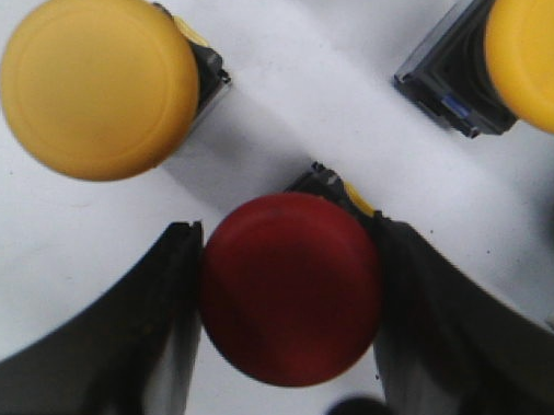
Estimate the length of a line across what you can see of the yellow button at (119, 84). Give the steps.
Real span ≈ 3.8 cm
Endpoints: (0, 84), (197, 84)
Span in pixels = 197 - 0 = 197 px
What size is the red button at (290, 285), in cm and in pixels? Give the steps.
Real span ≈ 3.8 cm
Endpoints: (286, 386), (295, 193)
Span in pixels = √((295 - 286)² + (386 - 193)²) = 193 px
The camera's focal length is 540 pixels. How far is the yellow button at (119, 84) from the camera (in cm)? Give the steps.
Depth = focal length × real span / span in pixels = 540 × 3.8 / 197 = 10.4 cm
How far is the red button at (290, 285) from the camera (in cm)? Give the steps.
Depth = focal length × real span / span in pixels = 540 × 3.8 / 193 = 10.6 cm
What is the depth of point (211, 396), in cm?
18.4
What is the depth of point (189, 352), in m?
0.108
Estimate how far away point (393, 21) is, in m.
0.180
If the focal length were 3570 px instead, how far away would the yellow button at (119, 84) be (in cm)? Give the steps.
Depth = focal length × real span / span in pixels = 3570 × 3.8 / 197 = 68.9 cm
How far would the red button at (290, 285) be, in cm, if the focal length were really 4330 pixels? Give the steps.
Depth = focal length × real span / span in pixels = 4330 × 3.8 / 193 = 85.3 cm
